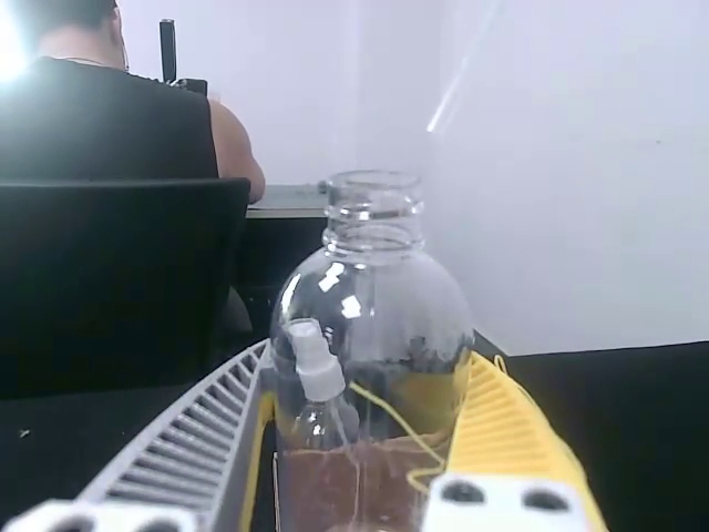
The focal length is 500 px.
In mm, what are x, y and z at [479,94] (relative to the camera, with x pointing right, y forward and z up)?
(371, 1360, 443)

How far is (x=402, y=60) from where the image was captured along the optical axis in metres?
1.76

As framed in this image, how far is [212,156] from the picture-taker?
30.31 inches

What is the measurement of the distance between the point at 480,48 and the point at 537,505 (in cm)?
145.4

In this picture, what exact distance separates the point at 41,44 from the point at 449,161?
3.625 ft

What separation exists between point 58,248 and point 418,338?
55.0 cm

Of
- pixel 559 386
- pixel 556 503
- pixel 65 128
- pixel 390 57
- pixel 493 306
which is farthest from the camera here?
pixel 390 57

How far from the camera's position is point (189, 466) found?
0.286 feet

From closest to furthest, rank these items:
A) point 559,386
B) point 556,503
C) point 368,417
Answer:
1. point 556,503
2. point 368,417
3. point 559,386

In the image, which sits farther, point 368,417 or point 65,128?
point 65,128

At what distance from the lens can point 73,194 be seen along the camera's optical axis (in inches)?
20.70

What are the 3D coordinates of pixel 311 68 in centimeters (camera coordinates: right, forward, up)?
(-11.4, 195.5, 74.1)

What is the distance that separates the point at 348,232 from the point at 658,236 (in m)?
0.91

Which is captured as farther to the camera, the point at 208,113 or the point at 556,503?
the point at 208,113

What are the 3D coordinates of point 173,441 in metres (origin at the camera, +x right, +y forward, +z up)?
(-0.030, 0.091, -0.033)

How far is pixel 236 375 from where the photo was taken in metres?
0.12

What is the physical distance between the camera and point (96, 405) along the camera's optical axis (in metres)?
0.43

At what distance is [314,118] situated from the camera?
2000 millimetres

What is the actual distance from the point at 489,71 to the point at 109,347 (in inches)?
44.52

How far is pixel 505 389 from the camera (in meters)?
0.11

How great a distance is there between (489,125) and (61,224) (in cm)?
108.8

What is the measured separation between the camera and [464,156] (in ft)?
4.74

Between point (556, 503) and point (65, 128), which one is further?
point (65, 128)
